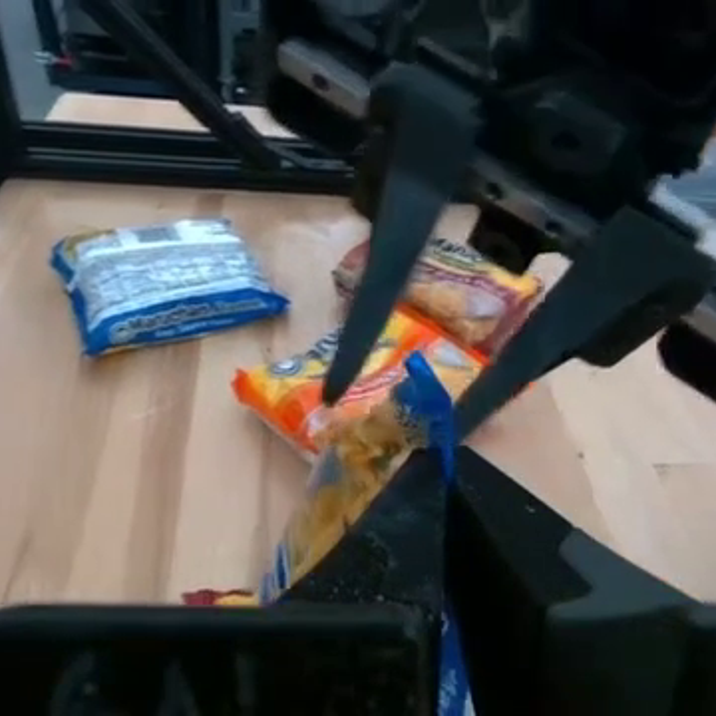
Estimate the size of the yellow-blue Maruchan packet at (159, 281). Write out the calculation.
Actual size ≈ 12.2 cm
Endpoints: (70, 298), (256, 264)
Size in pixels = √((256 - 70)² + (298 - 264)²) = 189 px
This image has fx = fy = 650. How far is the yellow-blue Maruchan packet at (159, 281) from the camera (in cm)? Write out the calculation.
Depth = focal length · actual size / size in pixels = 650 · 12.2 / 189 = 42.0 cm
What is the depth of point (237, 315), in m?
0.43
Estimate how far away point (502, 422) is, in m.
0.41
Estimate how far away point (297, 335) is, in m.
0.44
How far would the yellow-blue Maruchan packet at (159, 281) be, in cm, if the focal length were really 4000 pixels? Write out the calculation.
Depth = focal length · actual size / size in pixels = 4000 · 12.2 / 189 = 258.2 cm
